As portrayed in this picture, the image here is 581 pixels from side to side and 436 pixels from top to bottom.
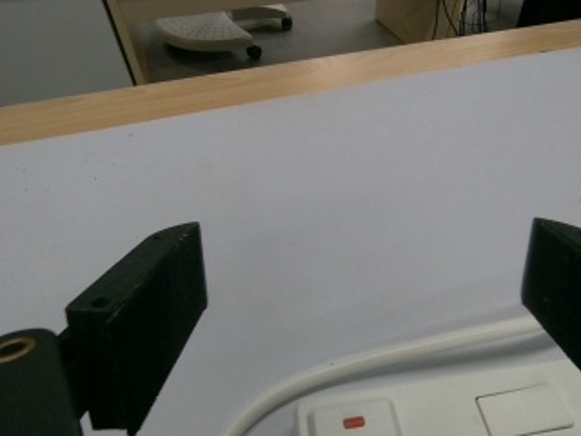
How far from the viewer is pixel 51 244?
0.221 metres

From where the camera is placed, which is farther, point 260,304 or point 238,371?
point 260,304

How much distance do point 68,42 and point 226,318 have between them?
1.211m

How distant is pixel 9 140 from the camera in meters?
0.319

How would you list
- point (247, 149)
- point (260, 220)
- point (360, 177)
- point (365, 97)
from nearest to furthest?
point (260, 220)
point (360, 177)
point (247, 149)
point (365, 97)

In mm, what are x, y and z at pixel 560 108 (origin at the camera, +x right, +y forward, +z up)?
(213, 293, 87)

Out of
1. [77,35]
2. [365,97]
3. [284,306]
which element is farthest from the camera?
[77,35]

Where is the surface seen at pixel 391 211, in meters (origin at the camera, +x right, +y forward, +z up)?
(0.059, 0.226, 0.004)

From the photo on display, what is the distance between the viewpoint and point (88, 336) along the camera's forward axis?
0.066m

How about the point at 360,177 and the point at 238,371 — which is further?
the point at 360,177

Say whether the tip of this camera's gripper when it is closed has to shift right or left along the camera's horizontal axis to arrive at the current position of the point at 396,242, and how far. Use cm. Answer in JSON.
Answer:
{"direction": "right", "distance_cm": 3.9}

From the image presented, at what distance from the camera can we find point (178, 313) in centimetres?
8.6

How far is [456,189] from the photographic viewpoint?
23.6 cm

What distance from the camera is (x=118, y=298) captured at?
0.068m

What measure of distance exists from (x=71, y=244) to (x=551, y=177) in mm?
288

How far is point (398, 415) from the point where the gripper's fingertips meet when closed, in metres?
0.063

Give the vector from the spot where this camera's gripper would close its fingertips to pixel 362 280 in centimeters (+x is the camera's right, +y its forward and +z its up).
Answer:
(1.7, 8.3, -2.4)

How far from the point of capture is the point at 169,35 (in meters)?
1.551

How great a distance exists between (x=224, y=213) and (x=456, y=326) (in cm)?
13.7

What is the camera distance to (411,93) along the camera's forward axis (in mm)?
312

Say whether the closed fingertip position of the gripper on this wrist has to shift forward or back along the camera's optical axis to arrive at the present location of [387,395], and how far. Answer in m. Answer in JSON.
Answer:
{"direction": "forward", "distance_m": 0.021}

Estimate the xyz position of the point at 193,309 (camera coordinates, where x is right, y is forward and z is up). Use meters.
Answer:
(-0.022, 0.094, -0.021)

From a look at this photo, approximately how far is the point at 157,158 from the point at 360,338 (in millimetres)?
176

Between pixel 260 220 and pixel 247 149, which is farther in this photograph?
pixel 247 149

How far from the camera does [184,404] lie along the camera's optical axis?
0.526ft

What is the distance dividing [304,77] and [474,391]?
1.019ft

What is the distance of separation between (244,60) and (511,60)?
1.403m
